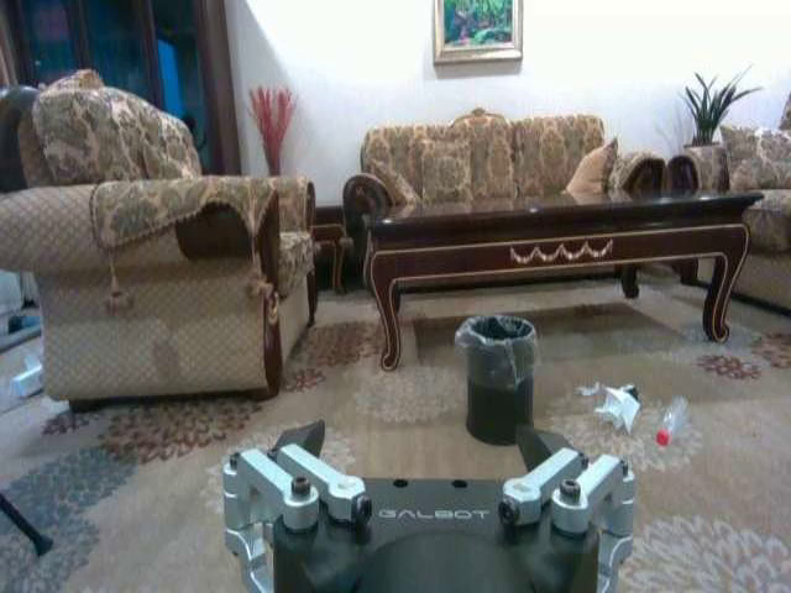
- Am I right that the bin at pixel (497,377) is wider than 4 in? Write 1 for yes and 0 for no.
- 1
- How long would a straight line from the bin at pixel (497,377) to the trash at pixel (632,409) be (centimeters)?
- around 44.9 cm
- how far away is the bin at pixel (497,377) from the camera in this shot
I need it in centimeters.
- around 119.8 cm
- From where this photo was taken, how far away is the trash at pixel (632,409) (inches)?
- around 49.3 in
